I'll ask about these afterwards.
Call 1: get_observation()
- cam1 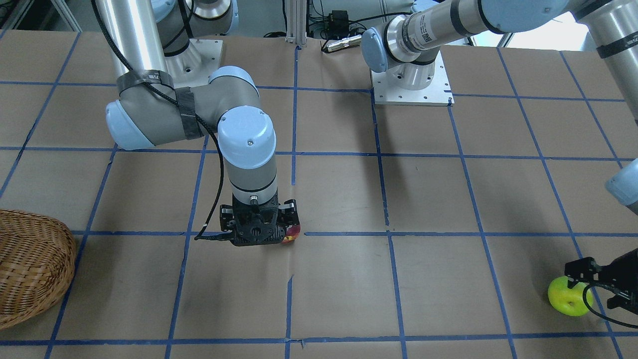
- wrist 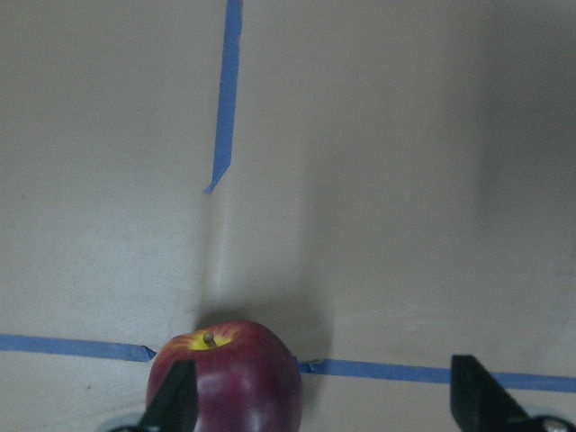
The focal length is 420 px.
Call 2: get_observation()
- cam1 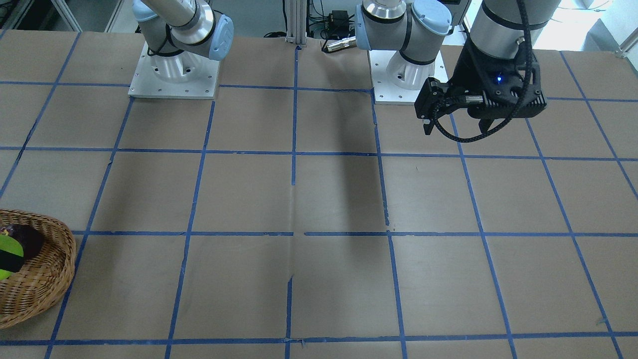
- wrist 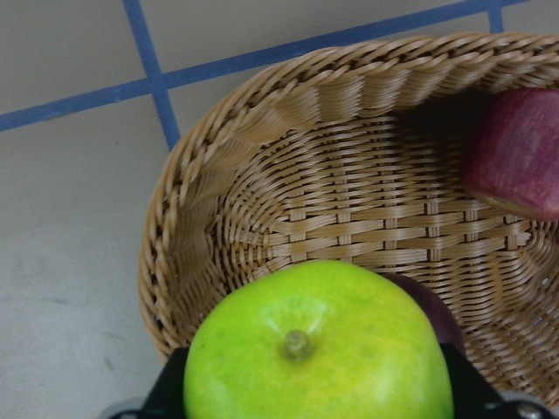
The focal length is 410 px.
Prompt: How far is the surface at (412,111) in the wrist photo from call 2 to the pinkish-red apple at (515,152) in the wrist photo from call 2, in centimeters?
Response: That's roughly 7.1 cm.

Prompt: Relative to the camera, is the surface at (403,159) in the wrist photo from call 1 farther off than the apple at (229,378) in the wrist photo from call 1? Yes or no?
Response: Yes.

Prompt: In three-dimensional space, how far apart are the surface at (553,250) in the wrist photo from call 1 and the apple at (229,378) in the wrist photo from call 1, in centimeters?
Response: Best guess: 20.0 cm.

